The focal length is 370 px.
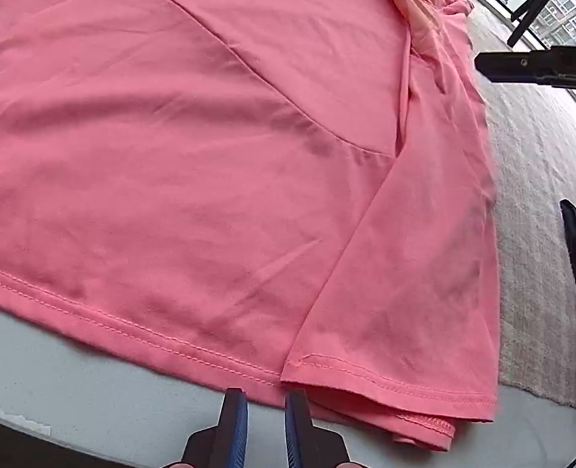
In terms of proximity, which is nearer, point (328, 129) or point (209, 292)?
point (209, 292)

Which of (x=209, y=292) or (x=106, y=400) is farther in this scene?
(x=209, y=292)

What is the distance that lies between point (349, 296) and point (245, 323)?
48 mm

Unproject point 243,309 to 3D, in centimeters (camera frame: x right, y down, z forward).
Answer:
(-1.7, 2.9, 14.5)

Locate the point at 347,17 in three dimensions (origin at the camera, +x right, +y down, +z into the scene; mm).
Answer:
(50, -184, 274)

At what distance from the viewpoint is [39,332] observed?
0.112 m

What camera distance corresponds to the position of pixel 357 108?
0.221 meters

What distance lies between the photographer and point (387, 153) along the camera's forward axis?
21.3 centimetres

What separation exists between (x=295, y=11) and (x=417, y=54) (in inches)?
4.44

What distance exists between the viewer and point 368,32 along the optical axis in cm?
27.5

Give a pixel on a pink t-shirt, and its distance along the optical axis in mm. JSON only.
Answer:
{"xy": [178, 145], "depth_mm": 164}

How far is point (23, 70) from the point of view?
144 millimetres

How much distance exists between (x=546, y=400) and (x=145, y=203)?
11.56 inches

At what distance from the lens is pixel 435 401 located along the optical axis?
0.493 feet

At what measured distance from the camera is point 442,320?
0.580 ft

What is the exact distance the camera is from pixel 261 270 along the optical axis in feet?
0.504

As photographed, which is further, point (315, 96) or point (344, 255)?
point (315, 96)

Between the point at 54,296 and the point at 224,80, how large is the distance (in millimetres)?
137
